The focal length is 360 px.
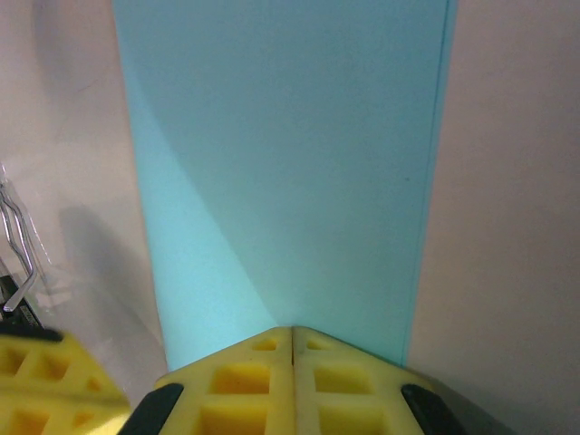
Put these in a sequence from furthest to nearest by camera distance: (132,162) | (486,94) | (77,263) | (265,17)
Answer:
1. (77,263)
2. (132,162)
3. (265,17)
4. (486,94)

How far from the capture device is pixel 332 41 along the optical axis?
68 millimetres

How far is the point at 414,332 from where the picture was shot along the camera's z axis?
7.1 cm

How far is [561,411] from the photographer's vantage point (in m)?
0.057

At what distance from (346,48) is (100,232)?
0.523 feet

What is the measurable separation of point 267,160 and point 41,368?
0.108 metres

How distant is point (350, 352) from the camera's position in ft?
0.247

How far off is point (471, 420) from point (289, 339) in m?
0.039

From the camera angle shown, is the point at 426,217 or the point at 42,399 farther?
the point at 42,399

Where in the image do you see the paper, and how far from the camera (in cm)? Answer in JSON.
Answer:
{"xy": [290, 163], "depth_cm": 8.3}

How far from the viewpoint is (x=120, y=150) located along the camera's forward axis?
5.57 inches

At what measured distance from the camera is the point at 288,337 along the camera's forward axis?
0.083 meters

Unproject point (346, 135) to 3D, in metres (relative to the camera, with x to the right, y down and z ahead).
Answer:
(0.012, -0.016, 0.071)

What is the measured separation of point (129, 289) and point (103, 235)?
3.1 cm

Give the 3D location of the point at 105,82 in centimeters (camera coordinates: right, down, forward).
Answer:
(-7.1, -5.2, 13.6)

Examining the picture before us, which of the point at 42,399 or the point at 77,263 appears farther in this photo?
the point at 77,263

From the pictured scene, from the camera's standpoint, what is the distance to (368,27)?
0.206ft

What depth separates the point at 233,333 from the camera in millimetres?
116
